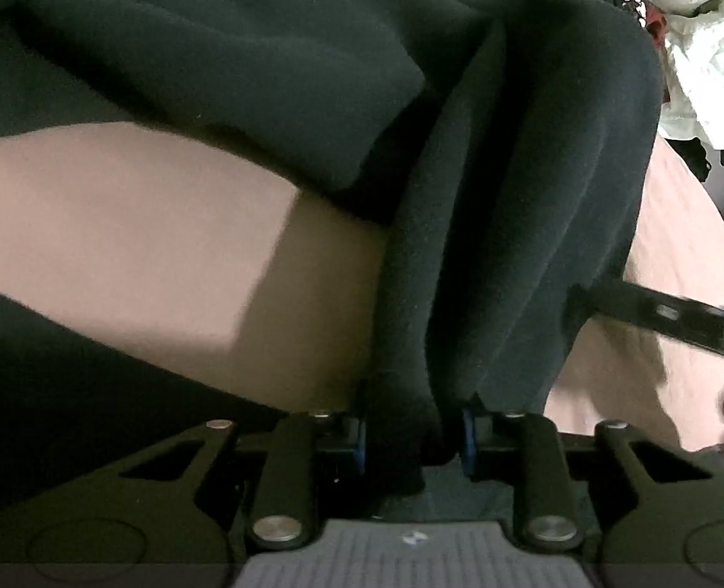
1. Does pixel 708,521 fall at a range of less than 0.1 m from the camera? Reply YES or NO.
YES
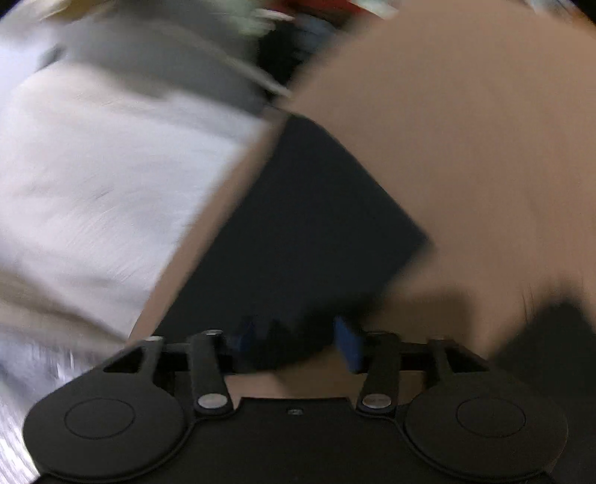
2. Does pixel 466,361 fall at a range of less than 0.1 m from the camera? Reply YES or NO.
YES
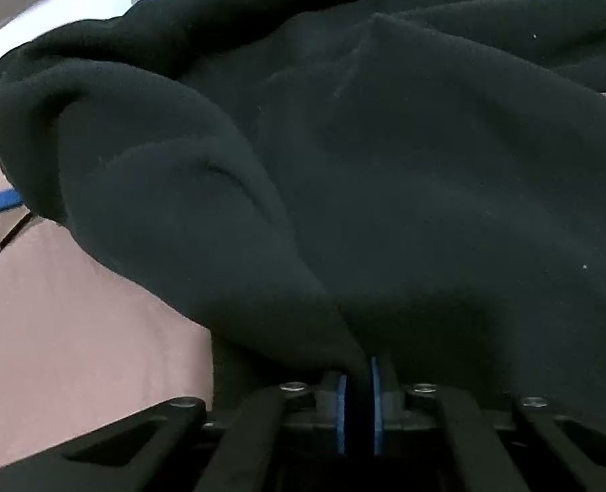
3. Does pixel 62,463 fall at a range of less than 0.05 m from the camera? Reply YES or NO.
NO
